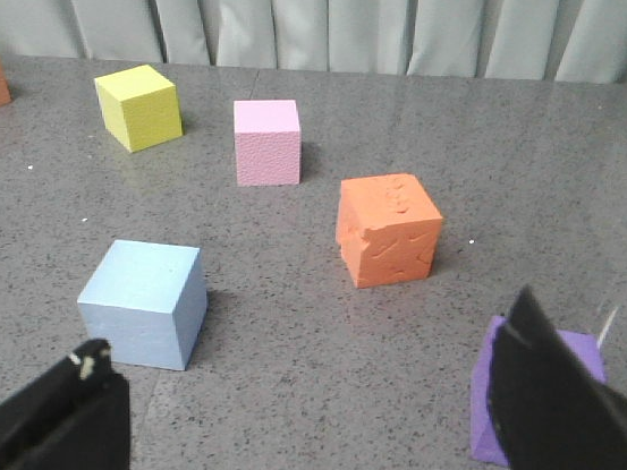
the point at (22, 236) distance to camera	0.47 meters
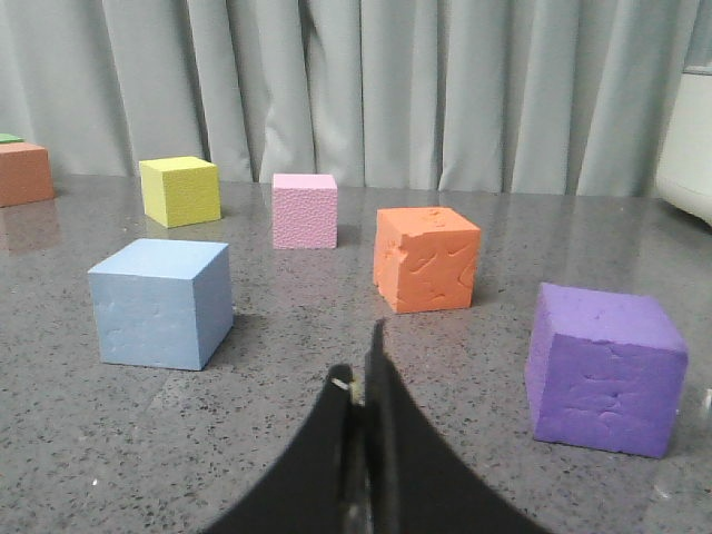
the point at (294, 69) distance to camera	0.72 meters
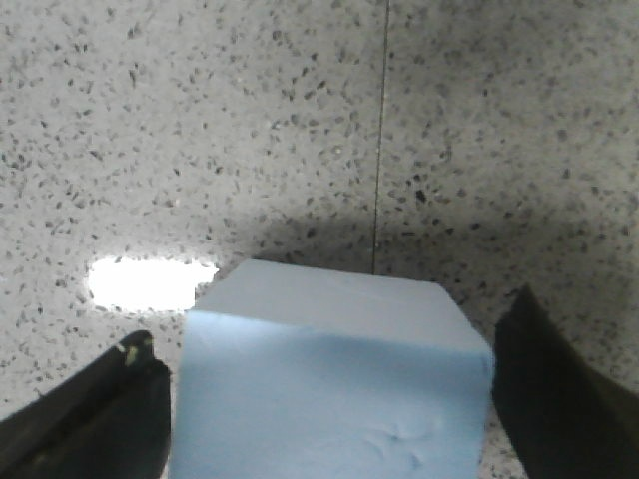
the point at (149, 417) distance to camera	0.11 meters
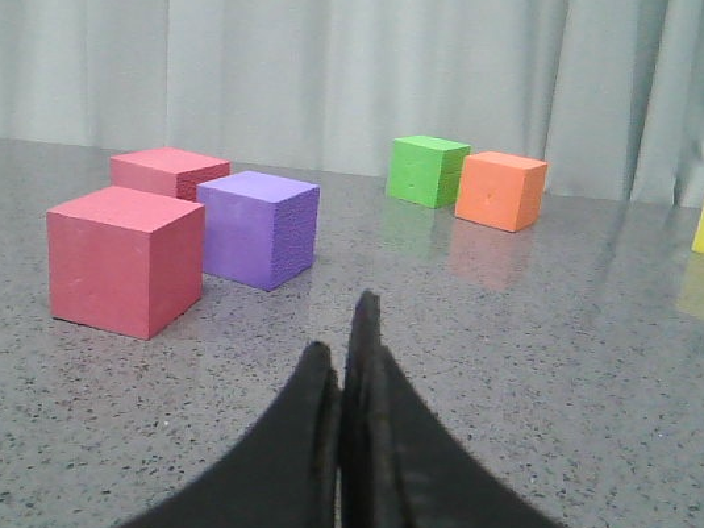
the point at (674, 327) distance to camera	0.43 meters
